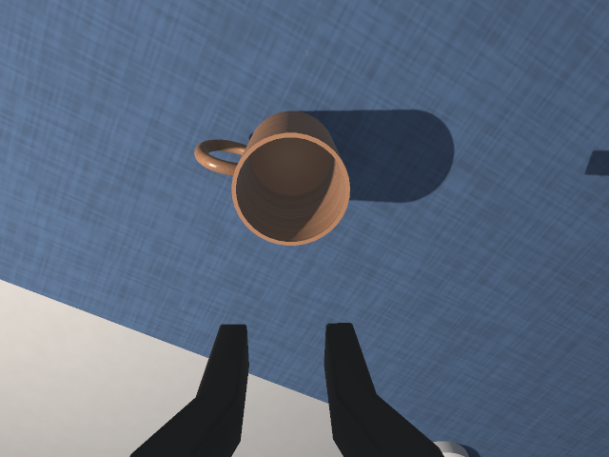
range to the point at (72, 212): 385 mm
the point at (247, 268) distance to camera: 417 mm
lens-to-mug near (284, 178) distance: 372 mm
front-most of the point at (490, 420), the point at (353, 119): The point at (353, 119)
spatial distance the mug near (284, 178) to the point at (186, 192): 100 mm
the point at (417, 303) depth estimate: 442 mm
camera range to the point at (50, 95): 338 mm
